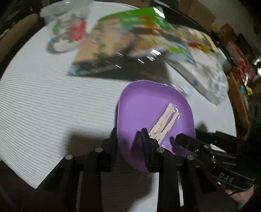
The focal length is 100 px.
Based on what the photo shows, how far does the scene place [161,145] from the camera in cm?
13.8

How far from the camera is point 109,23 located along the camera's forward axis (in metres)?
0.20

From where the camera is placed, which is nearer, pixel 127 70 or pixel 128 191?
pixel 128 191

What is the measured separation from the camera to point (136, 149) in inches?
4.98

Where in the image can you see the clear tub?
(65,27)

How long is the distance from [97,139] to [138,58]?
0.12m

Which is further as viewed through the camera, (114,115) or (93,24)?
(93,24)

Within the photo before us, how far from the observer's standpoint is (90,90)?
14.5 cm

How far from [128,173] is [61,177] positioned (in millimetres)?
94

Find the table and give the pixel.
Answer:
[41,97]

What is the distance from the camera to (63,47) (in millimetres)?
149

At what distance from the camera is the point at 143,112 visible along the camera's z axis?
5.90 inches

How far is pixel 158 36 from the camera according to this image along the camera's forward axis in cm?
14.6

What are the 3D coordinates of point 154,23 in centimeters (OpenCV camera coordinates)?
(5.9, -19.7, 17.5)

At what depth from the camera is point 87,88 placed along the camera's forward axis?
0.477ft

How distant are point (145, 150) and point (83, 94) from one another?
115mm

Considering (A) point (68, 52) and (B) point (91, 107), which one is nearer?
(B) point (91, 107)

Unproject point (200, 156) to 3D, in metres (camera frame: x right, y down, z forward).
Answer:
(0.086, 0.062, 0.089)

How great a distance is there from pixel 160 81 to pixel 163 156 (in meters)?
0.15
